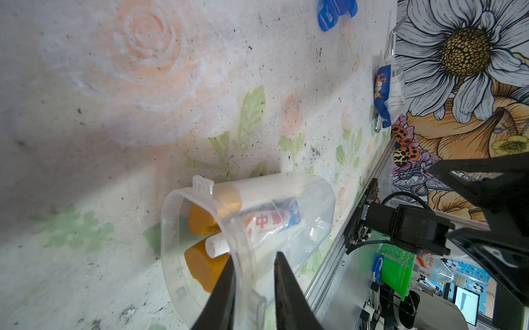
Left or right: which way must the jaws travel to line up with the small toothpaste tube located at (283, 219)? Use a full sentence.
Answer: To line up with the small toothpaste tube located at (283, 219), the gripper must shift right.
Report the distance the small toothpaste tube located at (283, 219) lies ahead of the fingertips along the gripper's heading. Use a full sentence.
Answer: The small toothpaste tube located at (283, 219) lies ahead of the gripper tips, along the gripper axis, by 4 cm.
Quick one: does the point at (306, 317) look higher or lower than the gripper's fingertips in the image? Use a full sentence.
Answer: The point at (306, 317) is lower in the image.
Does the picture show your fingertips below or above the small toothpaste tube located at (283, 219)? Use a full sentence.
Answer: The fingertips appear below the small toothpaste tube located at (283, 219) in the picture.
